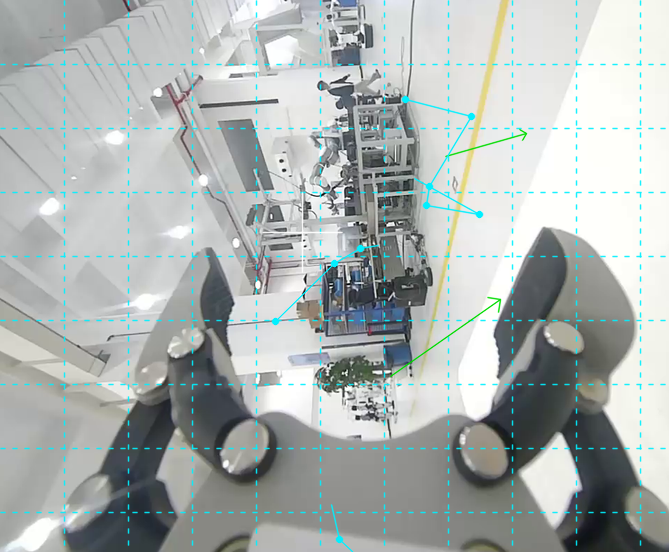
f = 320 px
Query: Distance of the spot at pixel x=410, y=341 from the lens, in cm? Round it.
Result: about 622 centimetres
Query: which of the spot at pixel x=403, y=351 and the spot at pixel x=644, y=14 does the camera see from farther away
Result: the spot at pixel x=403, y=351
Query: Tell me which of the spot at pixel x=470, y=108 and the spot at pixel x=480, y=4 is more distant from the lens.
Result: the spot at pixel x=470, y=108
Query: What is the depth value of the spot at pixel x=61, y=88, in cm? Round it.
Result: about 444 centimetres
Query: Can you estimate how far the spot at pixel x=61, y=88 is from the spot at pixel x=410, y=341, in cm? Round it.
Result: about 680 centimetres
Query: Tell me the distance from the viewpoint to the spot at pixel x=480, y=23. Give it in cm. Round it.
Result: about 172 centimetres
